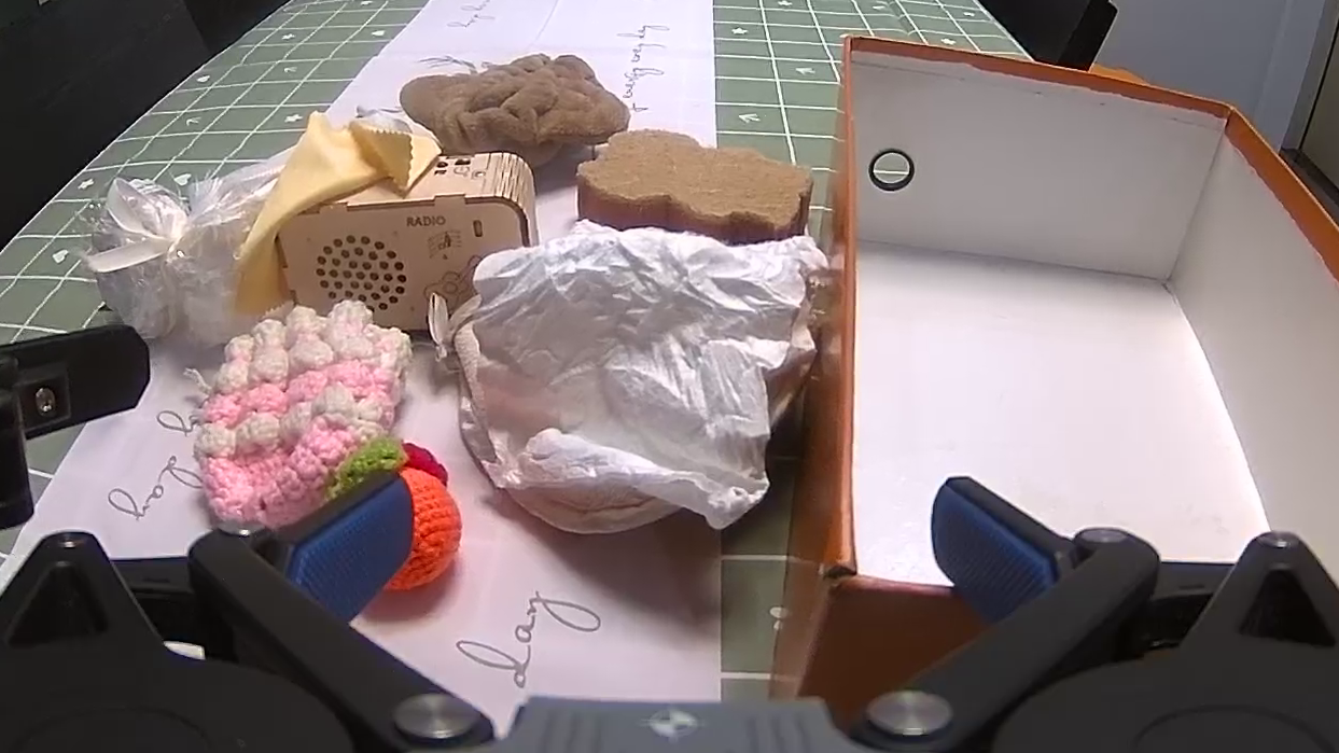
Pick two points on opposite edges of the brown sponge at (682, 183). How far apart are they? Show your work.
True size ≈ 12.2 cm
Opposite edges: (579, 171), (810, 200)
Size in pixels = √((810 - 579)² + (200 - 171)²) = 233 px
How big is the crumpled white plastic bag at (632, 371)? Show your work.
True size ≈ 10.3 cm
Opposite edges: (621, 530), (642, 228)
Size in pixels = √((642 - 621)² + (530 - 228)²) = 303 px
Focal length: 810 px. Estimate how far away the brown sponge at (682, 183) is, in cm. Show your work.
Depth = focal length · true size / size in pixels = 810 · 12.2 / 233 = 42.4 cm
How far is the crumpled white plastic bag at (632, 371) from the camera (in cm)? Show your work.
Depth = focal length · true size / size in pixels = 810 · 10.3 / 303 = 27.5 cm
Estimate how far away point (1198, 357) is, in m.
0.359
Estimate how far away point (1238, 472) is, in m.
0.297
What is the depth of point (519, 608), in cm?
25.5
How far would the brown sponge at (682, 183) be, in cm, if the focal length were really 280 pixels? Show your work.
Depth = focal length · true size / size in pixels = 280 · 12.2 / 233 = 14.7 cm
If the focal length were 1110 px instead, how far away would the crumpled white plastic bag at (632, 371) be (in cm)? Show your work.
Depth = focal length · true size / size in pixels = 1110 · 10.3 / 303 = 37.7 cm
